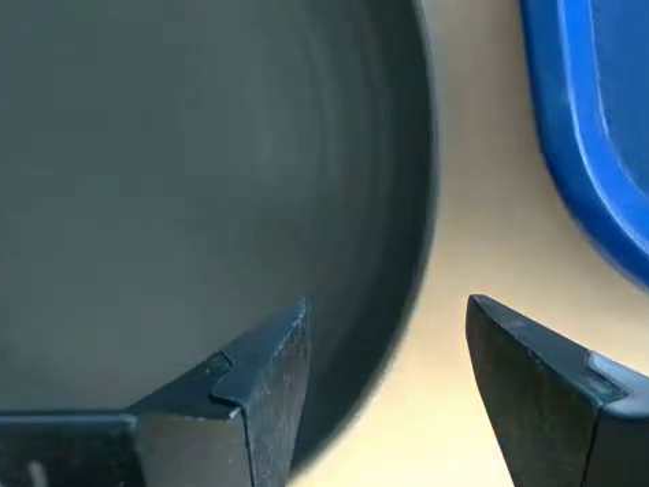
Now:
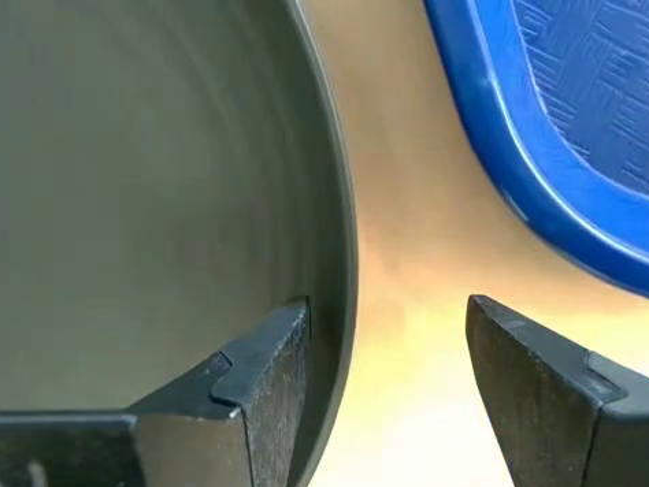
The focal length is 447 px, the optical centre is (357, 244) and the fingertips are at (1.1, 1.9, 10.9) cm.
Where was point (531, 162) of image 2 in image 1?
[592, 172]
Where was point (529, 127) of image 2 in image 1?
[592, 145]
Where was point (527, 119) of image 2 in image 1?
[592, 137]
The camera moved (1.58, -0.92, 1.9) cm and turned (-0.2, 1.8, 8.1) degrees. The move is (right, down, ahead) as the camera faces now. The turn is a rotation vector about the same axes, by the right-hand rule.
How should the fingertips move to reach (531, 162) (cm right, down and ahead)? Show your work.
In image 1: (592, 172)
Lens distortion: small
Without the rotation = (592, 172) rotated by (0.2, -1.8, -8.1) degrees = (562, 141)
Parallax in x = 562 - 531 = 31 px
Pixels from centre = 562 - 357 = 205 px
Depth = (focal length × move right - pixels from centre × move ahead) / parallax = (447 × 1.58 - 205 × 1.9) / 31 = (706.26 - 389.5) / 31 = 316.76 / 31 = 10.2 cm
Right of the camera = (x - centre x) × depth / focal length = (531 - 357) × 10.2 / 447 = 4.0 cm
Down from the camera = (y - centre y) × depth / focal length = (162 - 244) × 10.2 / 447 = -1.9 cm
Offset = (right, down, depth) - fingertips = (4.0, -1.9, 10.2) - (1.1, 1.9, 10.9) = (2.9, -3.8, -0.7) cm
Would the fingertips close on that exact spot? no
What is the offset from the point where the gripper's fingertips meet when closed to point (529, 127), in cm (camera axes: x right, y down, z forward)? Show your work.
In image 1: (592, 145)
Lens distortion: small, but the point shifts too little to triangulate reliably
Depth ≈ 10.3 cm
Right of the camera = (x - centre x) × depth / focal length = (529 - 357) × 10.3 / 447 = 4.0 cm
Down from the camera = (y - centre y) × depth / focal length = (127 - 244) × 10.3 / 447 = -2.7 cm
Offset = (right, down, depth) - fingertips = (4.0, -2.7, 10.3) - (1.1, 1.9, 10.9) = (2.9, -4.6, -0.6) cm
Would the fingertips close on that exact spot? no
